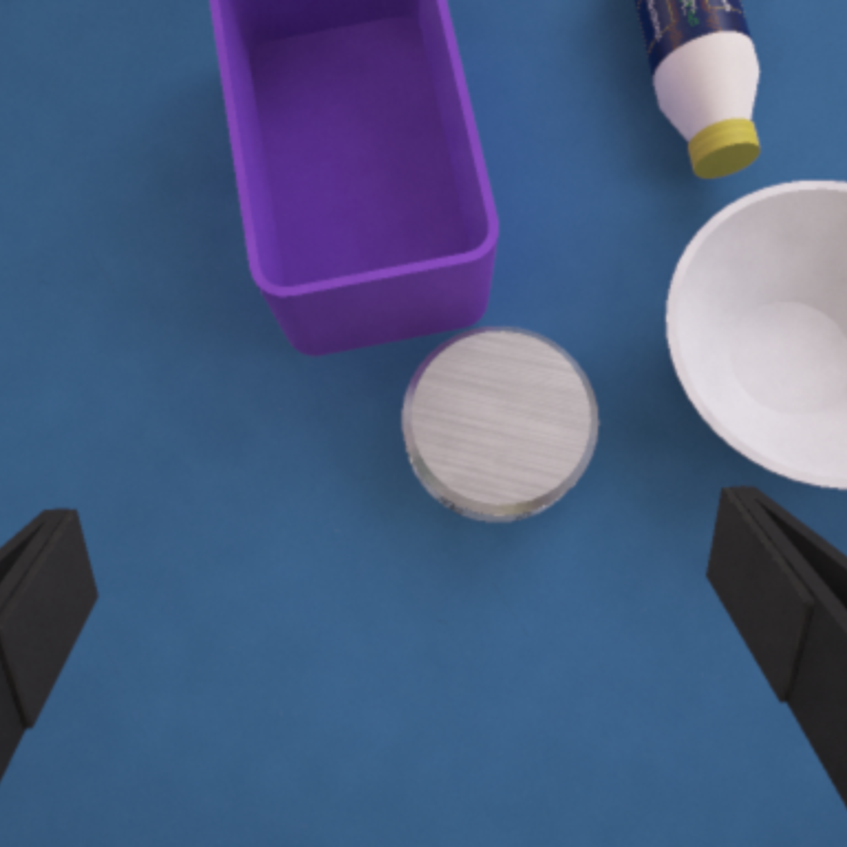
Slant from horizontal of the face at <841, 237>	48 deg
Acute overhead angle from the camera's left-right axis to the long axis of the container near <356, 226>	79 deg
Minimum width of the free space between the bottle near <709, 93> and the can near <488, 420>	4.5 inches
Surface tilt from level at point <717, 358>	44 deg
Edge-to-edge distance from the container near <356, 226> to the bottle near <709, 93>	3.9 inches
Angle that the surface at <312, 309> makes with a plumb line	0 deg
